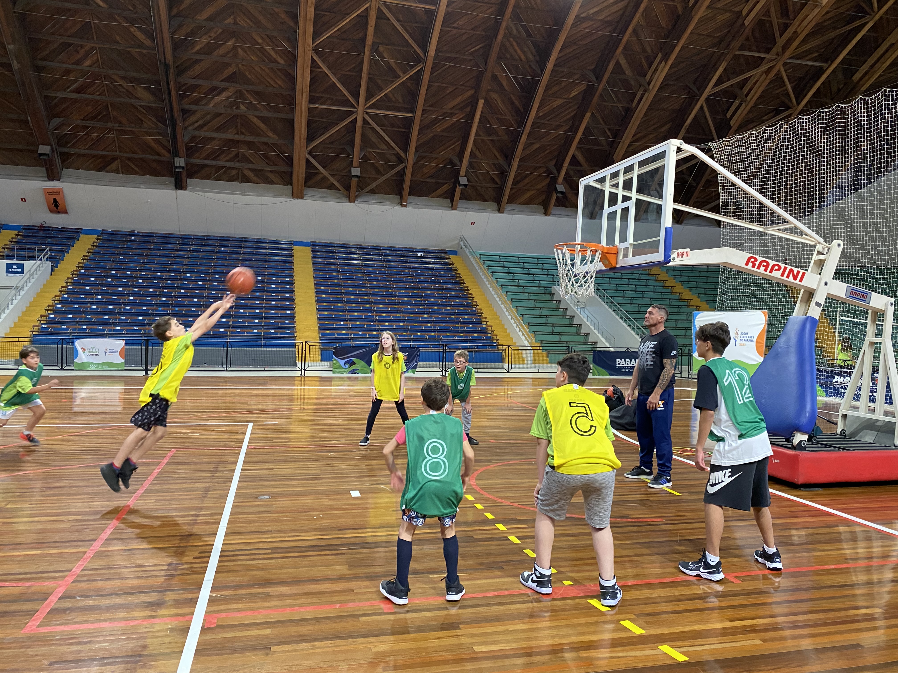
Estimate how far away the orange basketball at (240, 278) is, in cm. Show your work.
Edge pixels: (225, 280), (256, 280)
Actual size ≈ 31.8 cm
Apparent size = 256 - 225 = 31 px
Focal length ≈ 590 px
Depth = focal length × actual size / apparent size = 590 × 31.8 / 31 = 605.2 cm
